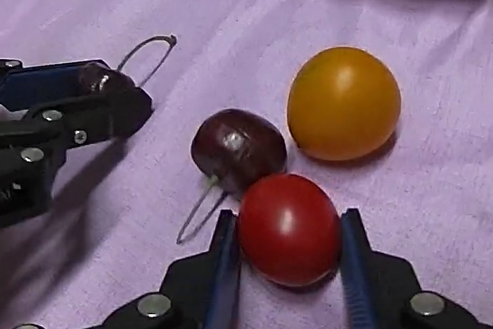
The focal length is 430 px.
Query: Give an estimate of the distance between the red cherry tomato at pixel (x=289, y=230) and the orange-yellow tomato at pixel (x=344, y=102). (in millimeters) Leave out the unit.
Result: 43
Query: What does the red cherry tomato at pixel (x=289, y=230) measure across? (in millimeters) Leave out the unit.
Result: 28
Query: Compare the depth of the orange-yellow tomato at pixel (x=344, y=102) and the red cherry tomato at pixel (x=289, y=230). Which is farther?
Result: orange-yellow tomato
